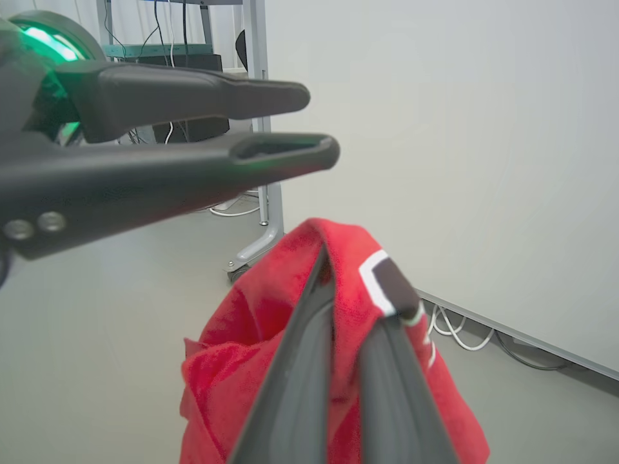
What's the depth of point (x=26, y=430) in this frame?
55.6 cm
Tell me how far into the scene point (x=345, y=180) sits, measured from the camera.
70.8 cm
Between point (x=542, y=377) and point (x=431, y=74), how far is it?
63.9 cm
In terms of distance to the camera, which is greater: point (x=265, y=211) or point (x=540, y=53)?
point (x=265, y=211)
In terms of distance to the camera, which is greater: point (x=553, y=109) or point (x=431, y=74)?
point (x=431, y=74)
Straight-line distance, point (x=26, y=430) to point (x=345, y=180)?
73.4 cm
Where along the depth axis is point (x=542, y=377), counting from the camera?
58.8 cm
